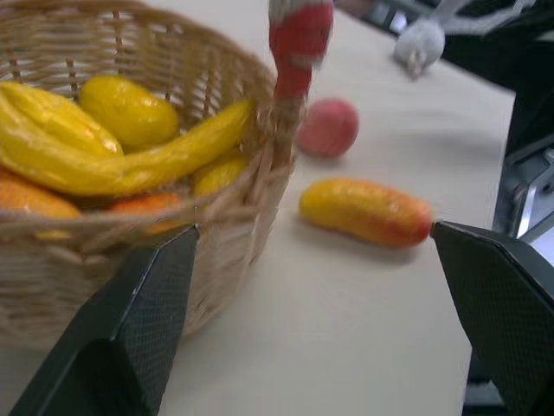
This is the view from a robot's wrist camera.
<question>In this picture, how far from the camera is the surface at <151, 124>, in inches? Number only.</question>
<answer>8.6</answer>
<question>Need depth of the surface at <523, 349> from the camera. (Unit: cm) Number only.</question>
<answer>6.4</answer>
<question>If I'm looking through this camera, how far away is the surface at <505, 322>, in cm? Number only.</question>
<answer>6.9</answer>
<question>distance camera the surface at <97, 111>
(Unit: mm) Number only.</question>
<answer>213</answer>
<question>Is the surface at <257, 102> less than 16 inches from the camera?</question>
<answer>Yes</answer>
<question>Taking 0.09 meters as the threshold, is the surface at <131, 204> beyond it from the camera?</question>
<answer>Yes</answer>
